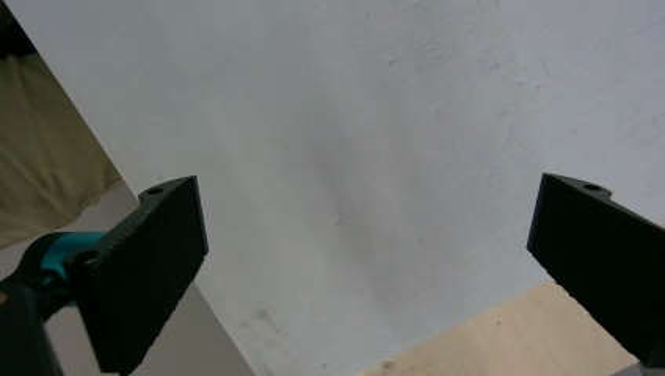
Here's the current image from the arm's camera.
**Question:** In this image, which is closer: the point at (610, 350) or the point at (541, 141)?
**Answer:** It's the point at (541, 141).

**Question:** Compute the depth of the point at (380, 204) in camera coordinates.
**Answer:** 8.2 inches.

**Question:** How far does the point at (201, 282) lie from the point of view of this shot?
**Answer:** Around 8.3 inches.

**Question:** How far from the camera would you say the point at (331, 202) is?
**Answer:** The depth is 8.1 inches.

